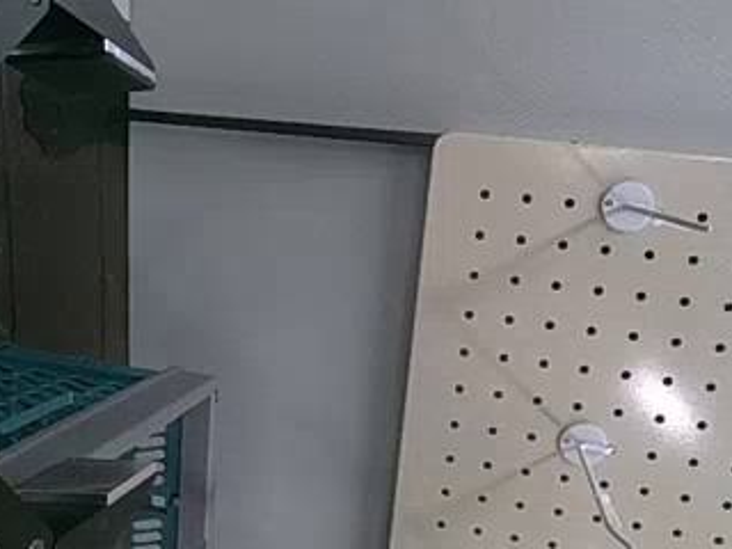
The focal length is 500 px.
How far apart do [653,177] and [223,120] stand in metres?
0.31

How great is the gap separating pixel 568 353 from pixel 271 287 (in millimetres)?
238

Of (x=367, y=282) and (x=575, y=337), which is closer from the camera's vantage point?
(x=575, y=337)

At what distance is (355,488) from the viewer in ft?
1.41

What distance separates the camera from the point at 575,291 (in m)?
0.34

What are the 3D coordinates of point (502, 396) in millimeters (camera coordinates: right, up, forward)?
(101, -91, 361)

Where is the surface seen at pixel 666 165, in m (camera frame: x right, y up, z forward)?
(0.197, 0.071, 0.312)

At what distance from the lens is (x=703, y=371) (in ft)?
1.07

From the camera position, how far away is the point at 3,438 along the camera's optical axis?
0.23m

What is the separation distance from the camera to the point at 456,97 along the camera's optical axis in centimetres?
36.4

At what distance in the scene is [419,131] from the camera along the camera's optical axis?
1.225ft

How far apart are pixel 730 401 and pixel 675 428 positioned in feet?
0.13

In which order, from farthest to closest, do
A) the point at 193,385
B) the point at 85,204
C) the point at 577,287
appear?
the point at 85,204
the point at 577,287
the point at 193,385

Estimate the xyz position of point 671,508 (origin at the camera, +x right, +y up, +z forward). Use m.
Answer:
(0.225, -0.173, 0.346)

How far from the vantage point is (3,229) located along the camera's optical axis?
0.34m

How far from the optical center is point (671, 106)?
13.17 inches

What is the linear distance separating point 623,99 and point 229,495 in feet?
1.52

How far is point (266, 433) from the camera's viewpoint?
44.0 cm

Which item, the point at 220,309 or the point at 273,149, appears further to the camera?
the point at 220,309

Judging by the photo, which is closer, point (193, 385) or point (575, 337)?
point (193, 385)

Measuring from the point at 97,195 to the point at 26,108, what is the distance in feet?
0.26

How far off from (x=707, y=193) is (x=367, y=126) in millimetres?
241

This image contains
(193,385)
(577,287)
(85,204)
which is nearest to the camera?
(193,385)
